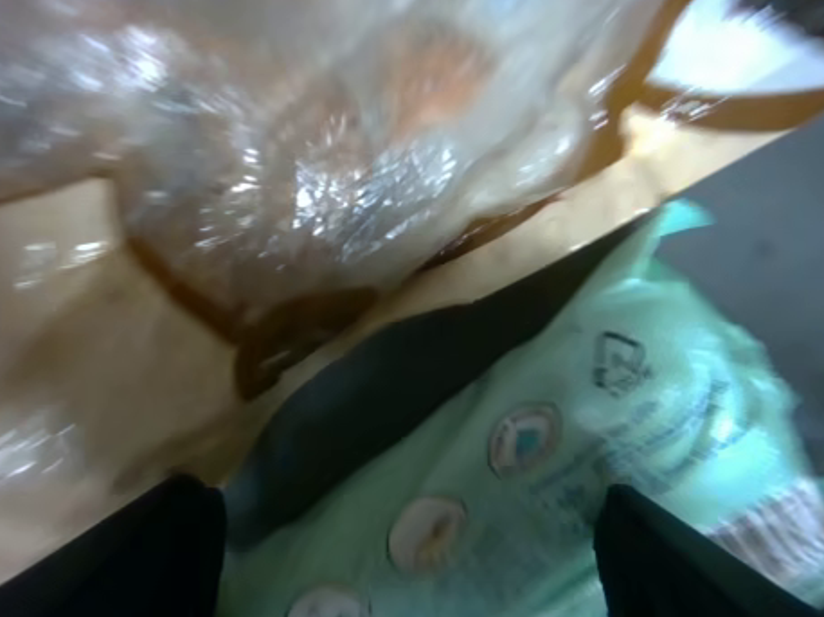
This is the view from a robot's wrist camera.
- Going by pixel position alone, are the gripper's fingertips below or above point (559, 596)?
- In the 2D image, the gripper's fingertips are above point (559, 596).
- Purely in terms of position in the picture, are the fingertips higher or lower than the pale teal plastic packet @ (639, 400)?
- In the picture, the fingertips appear lower than the pale teal plastic packet @ (639, 400).
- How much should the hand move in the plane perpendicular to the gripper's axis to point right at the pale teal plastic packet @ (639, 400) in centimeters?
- The horizontal and vertical correction to target the pale teal plastic packet @ (639, 400) is 3.6 cm to the right and 2.1 cm up.
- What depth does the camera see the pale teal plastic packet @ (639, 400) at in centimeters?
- Seen from the camera, the pale teal plastic packet @ (639, 400) lies at a depth of 8.6 cm.
